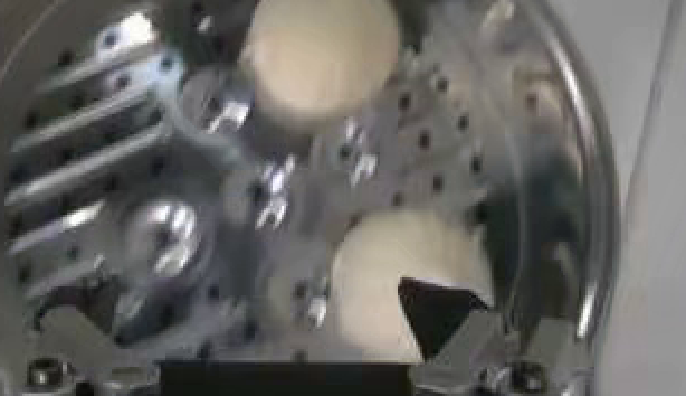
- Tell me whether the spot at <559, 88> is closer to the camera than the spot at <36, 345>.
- no
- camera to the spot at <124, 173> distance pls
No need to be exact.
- That's 0.35 m.
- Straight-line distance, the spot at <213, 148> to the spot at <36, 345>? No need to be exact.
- I get 0.22 m.
